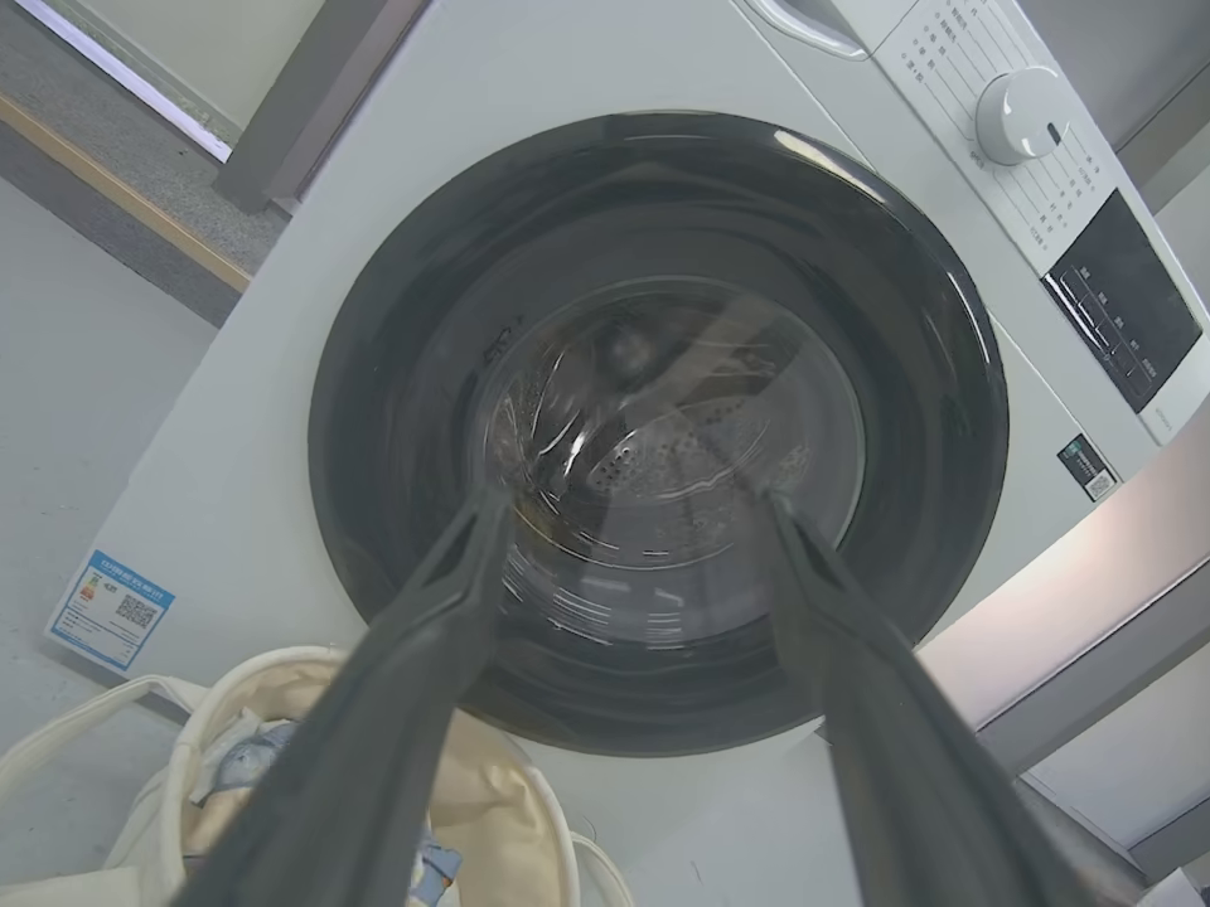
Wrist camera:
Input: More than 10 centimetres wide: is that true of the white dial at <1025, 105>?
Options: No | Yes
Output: No
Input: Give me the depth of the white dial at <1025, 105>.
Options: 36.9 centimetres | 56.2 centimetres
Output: 36.9 centimetres
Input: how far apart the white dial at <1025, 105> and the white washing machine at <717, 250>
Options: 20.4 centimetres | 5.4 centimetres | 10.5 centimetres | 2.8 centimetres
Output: 20.4 centimetres
